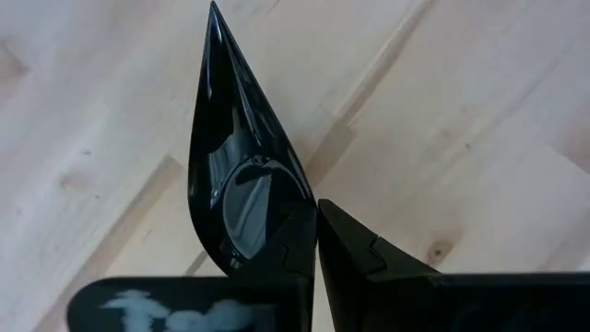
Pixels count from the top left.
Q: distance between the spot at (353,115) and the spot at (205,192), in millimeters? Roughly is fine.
74 mm
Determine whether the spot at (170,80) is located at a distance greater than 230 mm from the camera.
no
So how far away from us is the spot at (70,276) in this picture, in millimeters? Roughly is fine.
150 mm
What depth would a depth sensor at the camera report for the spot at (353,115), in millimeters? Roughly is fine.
138 mm
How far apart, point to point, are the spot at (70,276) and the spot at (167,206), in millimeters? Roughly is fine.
63 mm
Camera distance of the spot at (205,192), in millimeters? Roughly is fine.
114 mm
